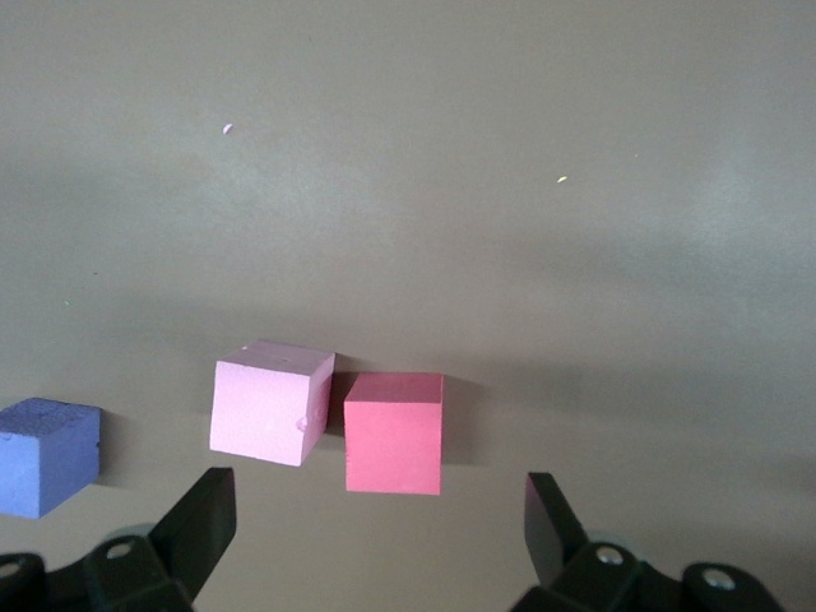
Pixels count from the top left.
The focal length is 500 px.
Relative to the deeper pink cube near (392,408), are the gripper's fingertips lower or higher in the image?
Lower.

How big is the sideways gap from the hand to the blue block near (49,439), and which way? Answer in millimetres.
left: 238

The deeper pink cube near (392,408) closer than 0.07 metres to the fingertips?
No.

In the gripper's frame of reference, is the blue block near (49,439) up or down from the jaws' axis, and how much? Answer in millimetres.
down: 40

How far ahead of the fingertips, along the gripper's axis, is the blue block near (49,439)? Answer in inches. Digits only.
6.6

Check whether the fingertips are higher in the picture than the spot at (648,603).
Yes.

